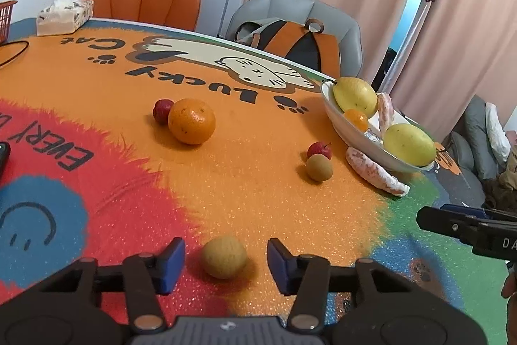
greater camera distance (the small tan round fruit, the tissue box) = tissue box
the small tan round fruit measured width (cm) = 2.9
